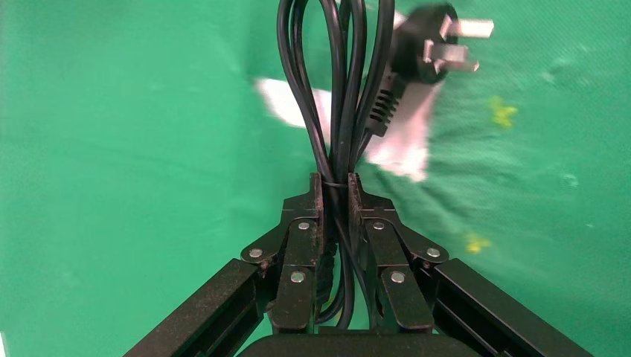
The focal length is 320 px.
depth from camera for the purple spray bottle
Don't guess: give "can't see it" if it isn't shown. can't see it
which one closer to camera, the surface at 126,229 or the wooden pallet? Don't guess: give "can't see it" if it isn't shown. can't see it
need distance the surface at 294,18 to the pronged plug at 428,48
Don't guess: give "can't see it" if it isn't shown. 6.7 cm.
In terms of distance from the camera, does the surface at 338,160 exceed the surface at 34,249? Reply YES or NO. NO.
